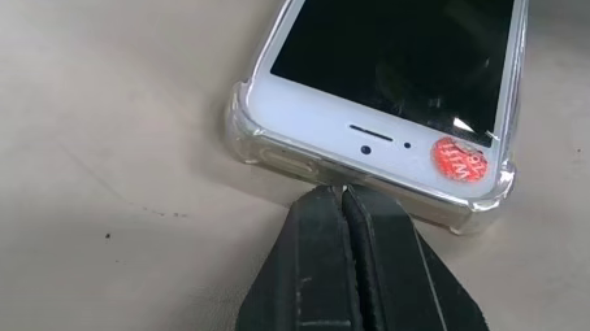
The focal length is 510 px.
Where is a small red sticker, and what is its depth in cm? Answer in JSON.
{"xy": [461, 160], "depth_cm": 10.8}
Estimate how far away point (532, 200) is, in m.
0.12
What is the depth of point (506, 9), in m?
0.13
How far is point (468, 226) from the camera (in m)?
0.11
